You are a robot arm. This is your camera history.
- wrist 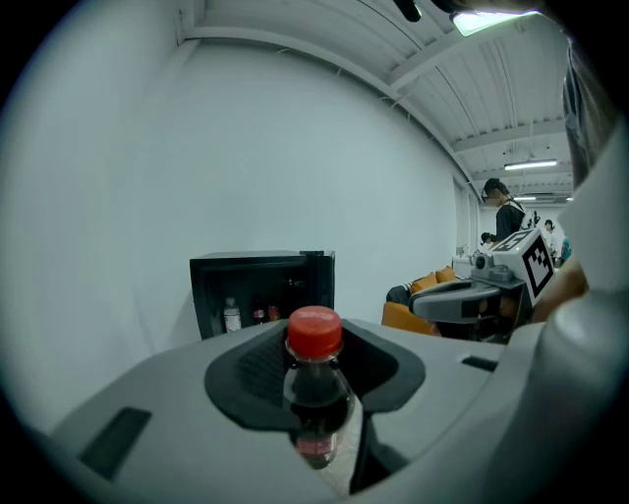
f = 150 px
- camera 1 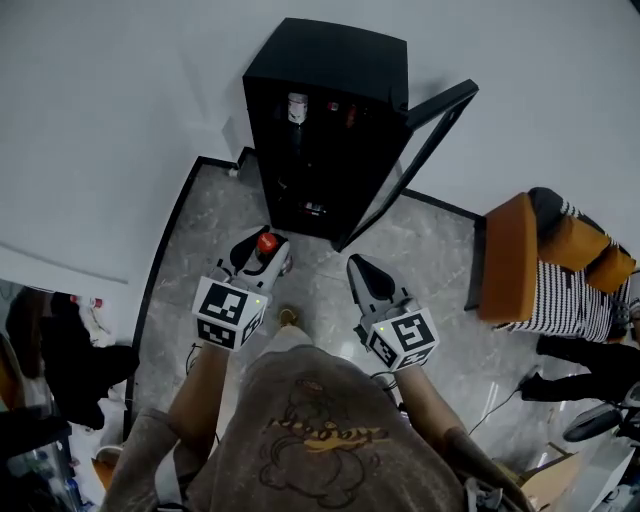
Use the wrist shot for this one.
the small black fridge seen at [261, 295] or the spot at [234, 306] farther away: the small black fridge seen at [261, 295]
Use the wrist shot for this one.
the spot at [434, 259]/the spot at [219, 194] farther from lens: the spot at [434, 259]
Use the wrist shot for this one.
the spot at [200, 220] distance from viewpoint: 61 centimetres
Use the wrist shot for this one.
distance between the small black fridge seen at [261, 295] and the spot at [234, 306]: 15 centimetres
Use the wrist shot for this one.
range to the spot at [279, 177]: 78 centimetres
